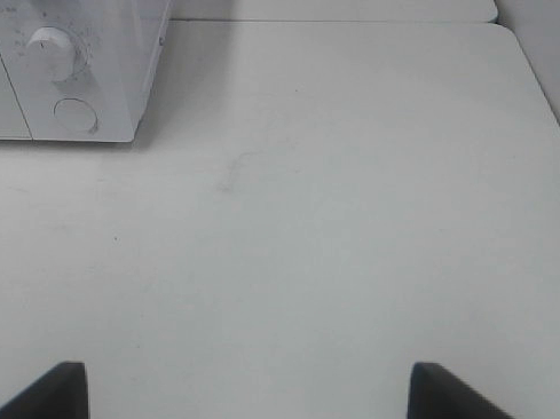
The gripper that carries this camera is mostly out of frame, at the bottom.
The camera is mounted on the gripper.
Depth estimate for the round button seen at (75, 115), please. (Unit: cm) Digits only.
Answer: 49.5
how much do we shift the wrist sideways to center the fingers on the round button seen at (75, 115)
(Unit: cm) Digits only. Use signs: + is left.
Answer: +14.2
